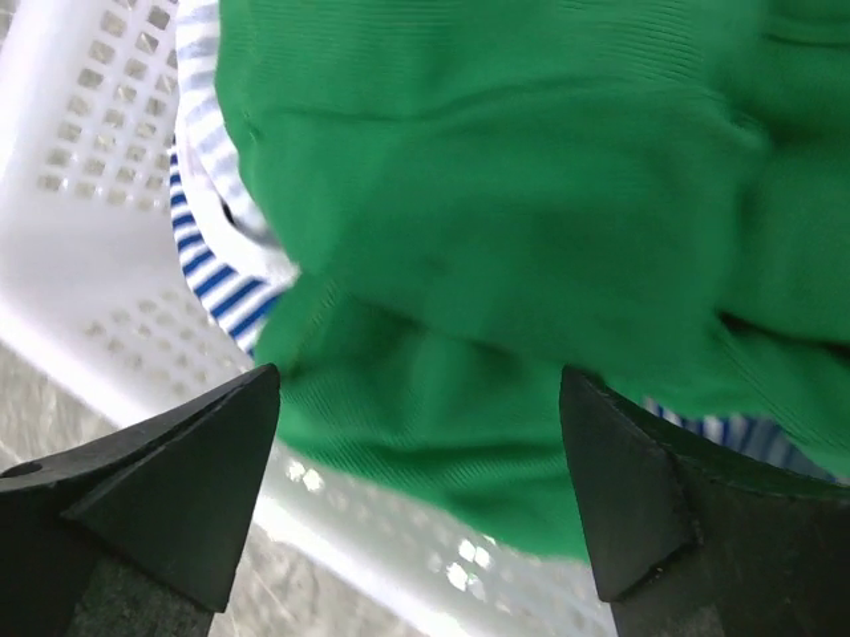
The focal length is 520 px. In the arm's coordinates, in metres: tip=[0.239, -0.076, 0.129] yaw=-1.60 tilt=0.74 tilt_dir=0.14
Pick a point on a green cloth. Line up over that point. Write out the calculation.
Green cloth: pixel (511, 191)
Going straight down, the gripper lands at: (421, 374)
Offset right in the image ≈ 0.025 m
Offset up in the image ≈ 0.053 m
Image right, in the arm's axes = (cos(yaw), sin(yaw)) = (cos(-1.60), sin(-1.60)) = (-0.029, -1.000)
Image up, in the arm's axes = (-sin(yaw), cos(yaw)) = (1.000, -0.029)
Move = offset right * image right + offset up * image up = 0.025 * (-0.029, -1.000) + 0.053 * (1.000, -0.029) = (0.052, -0.027) m
Goal = tip + move = (0.239, -0.076) + (0.052, -0.027) = (0.291, -0.103) m
Length of the move = sqrt(0.052^2 + (-0.027)^2) = 0.059 m
Lined up to begin with (within 0.02 m)? 0.059 >= 0.02, so no
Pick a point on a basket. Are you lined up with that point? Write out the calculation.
Basket: pixel (98, 308)
Going straight down, the gripper lands at: (421, 374)
Offset right in the image ≈ -0.132 m
Offset up in the image ≈ 0.014 m
Image right, in the arm's axes = (cos(yaw), sin(yaw)) = (cos(-1.60), sin(-1.60)) = (-0.029, -1.000)
Image up, in the arm's axes = (-sin(yaw), cos(yaw)) = (1.000, -0.029)
Move = offset right * image right + offset up * image up = -0.132 * (-0.029, -1.000) + 0.014 * (1.000, -0.029) = (0.018, 0.132) m
Goal = tip + move = (0.239, -0.076) + (0.018, 0.132) = (0.257, 0.056) m
Length of the move = sqrt(0.018^2 + 0.132^2) = 0.133 m
Lined up (within 0.02 m)? 0.133 >= 0.02, so no
